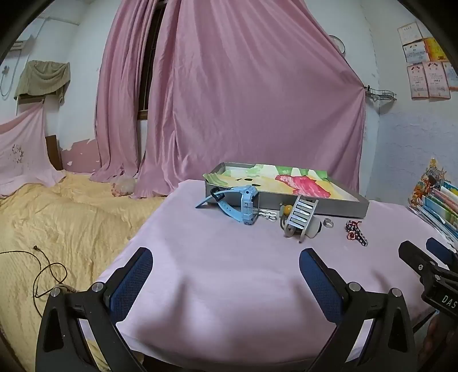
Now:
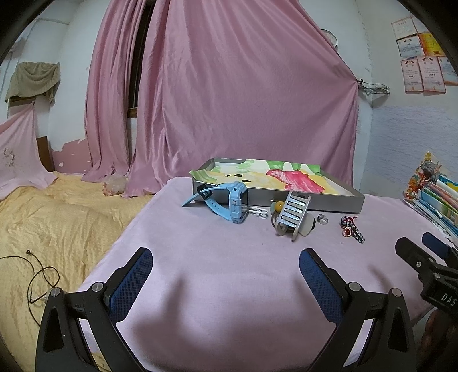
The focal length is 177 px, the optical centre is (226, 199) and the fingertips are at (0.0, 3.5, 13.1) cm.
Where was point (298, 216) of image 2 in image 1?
[306, 219]
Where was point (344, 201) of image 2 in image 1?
[349, 206]
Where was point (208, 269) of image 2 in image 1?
[217, 268]
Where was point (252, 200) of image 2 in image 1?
[262, 203]
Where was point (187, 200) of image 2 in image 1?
[200, 202]
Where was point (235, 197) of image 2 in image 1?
[247, 199]
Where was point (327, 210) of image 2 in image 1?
[333, 215]
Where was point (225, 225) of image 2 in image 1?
[236, 226]
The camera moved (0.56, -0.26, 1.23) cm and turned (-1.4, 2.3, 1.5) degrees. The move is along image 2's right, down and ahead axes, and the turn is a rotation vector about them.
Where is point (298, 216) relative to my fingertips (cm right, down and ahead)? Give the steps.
Match in image 1: (306, 219)
Lens distortion: small
Corrected for the turn = (306, 219) rotated by (1.4, -2.3, -1.5) degrees = (298, 212)
Shift in y = 212 - 216 = -4 px, too small to triangulate
Depth by eye: about 19.8 cm
Right of the camera: about 8.7 cm
Down from the camera: about 2.1 cm
From the fingertips = (right, down, depth) - fingertips = (8.7, 2.1, 19.8) - (0.0, 3.5, 13.1) = (8.7, -1.4, 6.7) cm
Between the fingers? no
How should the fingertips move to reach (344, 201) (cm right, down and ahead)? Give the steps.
Match in image 1: (349, 206)
Lens distortion: too large to triangulate
Depth by eye: about 27.7 cm
Right of the camera: about 22.2 cm
Down from the camera: about 0.5 cm
From the fingertips = (right, down, depth) - fingertips = (22.2, 0.5, 27.7) - (0.0, 3.5, 13.1) = (22.2, -3.0, 14.6) cm
Between the fingers? no
